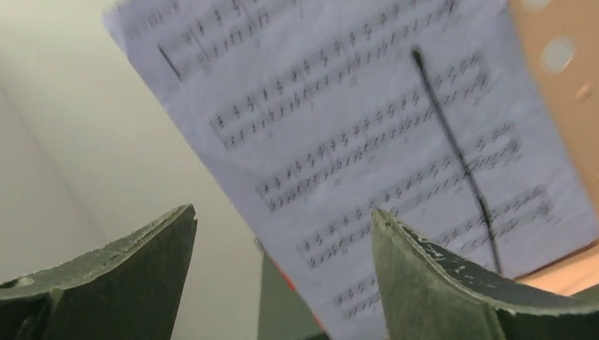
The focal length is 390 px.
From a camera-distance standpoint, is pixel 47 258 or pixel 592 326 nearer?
pixel 592 326

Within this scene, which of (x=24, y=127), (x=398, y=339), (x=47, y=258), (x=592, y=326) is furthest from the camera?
(x=24, y=127)

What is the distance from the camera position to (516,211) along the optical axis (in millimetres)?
267

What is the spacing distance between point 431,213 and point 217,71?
17.2 cm

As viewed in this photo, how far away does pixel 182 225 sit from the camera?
133 millimetres

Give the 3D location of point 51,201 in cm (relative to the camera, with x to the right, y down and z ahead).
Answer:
(-42.6, 5.3, 65.2)

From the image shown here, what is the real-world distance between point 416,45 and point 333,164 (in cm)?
9.0

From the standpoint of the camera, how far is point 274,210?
0.26 m

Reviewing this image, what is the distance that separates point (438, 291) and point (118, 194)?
2.450ft

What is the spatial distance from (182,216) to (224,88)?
122 millimetres

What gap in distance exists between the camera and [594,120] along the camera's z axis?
0.26 meters

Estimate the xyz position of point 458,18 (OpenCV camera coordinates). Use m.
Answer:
(0.095, -0.091, 0.229)

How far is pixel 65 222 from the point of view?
66.2 cm

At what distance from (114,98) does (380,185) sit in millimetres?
572

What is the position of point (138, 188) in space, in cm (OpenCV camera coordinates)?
(-30.6, 3.6, 72.8)

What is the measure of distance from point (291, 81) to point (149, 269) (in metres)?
0.16

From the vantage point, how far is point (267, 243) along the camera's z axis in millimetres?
267

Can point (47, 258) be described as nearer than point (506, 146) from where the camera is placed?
No

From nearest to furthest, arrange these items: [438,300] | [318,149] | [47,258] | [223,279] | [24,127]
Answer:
[438,300] → [318,149] → [47,258] → [24,127] → [223,279]

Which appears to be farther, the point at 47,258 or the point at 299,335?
the point at 47,258

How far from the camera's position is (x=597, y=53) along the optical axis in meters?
0.24

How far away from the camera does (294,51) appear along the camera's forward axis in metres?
0.23

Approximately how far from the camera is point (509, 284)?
79 mm
